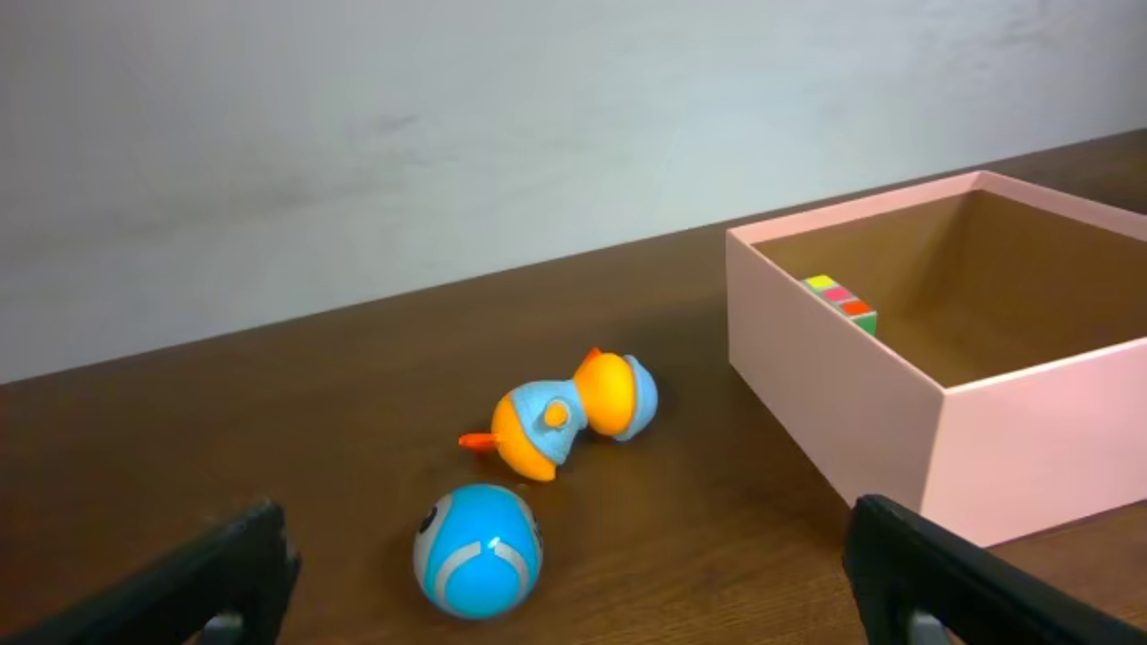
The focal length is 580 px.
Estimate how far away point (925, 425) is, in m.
0.224
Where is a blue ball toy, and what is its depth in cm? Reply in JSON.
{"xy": [479, 538], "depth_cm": 25.0}
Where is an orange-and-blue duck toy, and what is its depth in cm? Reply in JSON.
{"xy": [603, 402], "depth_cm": 34.6}
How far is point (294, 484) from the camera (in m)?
0.384
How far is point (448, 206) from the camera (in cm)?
58.8
